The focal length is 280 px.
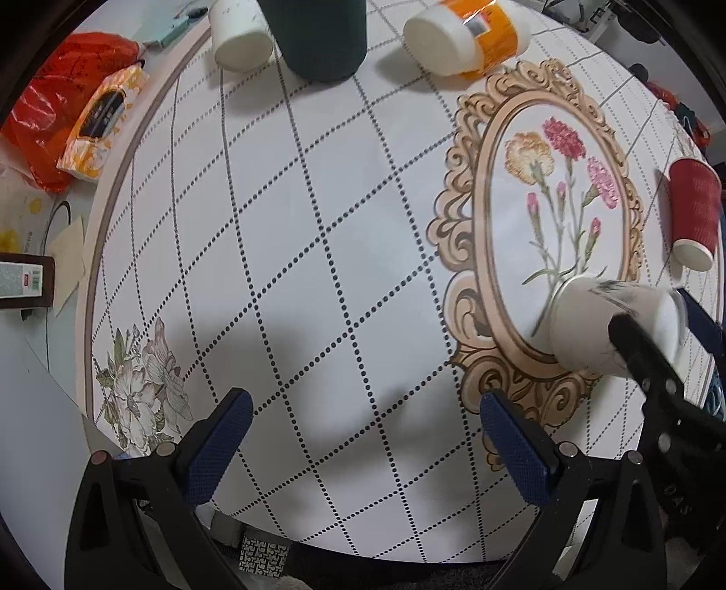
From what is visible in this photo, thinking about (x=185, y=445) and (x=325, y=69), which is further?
(x=325, y=69)

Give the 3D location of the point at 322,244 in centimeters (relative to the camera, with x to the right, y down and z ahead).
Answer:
(-2.7, -4.0, 17.2)

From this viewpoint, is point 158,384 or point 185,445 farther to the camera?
point 158,384

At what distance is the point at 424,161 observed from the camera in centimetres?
16.7

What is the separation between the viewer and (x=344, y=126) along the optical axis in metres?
0.168

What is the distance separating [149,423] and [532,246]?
13.87 inches

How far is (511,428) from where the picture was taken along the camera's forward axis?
7.8 cm

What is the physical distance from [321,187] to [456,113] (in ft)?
0.387

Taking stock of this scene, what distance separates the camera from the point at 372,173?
0.169m

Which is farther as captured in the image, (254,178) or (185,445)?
(254,178)

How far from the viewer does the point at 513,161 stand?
0.539ft

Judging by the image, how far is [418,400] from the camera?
0.173m

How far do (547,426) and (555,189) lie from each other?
0.184 meters

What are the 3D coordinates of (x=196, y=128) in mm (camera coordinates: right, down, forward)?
(-148, -157, 173)

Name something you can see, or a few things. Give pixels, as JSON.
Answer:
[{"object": "small white cup", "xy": [238, 33]}]

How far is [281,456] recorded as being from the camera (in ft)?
0.585

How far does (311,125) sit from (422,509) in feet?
0.999

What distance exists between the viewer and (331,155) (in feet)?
0.557
